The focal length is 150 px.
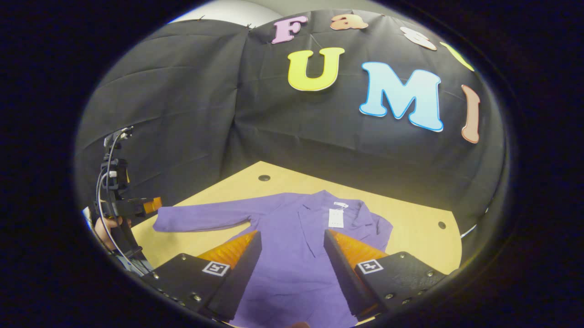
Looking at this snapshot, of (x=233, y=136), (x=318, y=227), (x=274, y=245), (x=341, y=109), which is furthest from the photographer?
(x=233, y=136)

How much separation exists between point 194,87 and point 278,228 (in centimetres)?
89.2

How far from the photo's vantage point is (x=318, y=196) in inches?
19.76

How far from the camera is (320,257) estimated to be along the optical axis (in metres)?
0.279

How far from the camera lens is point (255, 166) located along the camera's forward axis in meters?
0.733

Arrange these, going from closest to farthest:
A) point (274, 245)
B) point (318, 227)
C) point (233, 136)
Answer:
point (274, 245) < point (318, 227) < point (233, 136)

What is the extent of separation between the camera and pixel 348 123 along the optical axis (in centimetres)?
55.9

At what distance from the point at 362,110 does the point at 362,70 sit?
21.7 centimetres

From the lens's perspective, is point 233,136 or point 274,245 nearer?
point 274,245

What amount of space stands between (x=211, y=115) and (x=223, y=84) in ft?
0.795

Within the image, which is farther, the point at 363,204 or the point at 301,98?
the point at 301,98

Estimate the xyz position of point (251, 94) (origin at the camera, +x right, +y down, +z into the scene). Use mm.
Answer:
(-257, -512, 769)

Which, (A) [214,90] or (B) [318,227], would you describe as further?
(A) [214,90]

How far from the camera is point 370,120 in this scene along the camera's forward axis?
0.502 metres

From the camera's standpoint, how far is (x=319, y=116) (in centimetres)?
61.9

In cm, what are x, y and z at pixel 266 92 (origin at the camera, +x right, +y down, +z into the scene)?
(-15.4, -48.9, 72.0)

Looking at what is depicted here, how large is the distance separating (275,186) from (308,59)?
722 millimetres

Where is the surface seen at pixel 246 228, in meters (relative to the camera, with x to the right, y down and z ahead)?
(-0.124, 0.183, 0.342)

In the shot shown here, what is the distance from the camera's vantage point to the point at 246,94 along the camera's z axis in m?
0.784

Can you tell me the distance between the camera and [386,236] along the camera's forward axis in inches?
11.86

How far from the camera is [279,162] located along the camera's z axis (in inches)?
32.28

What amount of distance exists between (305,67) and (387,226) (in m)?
0.833

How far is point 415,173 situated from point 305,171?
53.9 cm
